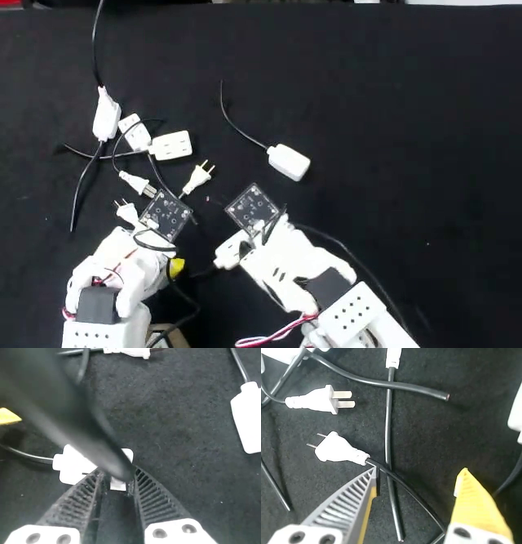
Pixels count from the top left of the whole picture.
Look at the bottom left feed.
Query: how far away is the point at (235, 484) from the camera in this shot
I need it in centimeters. No need to be exact.
Result: 16 cm
Query: I need to know: is the point at (178, 368) nearer the camera than the white outlet socket seen at (77, 466) is? (yes/no)
Result: No
Query: What is the depth value of the point at (170, 381), in centimeters? No need to be exact.
Result: 16 cm
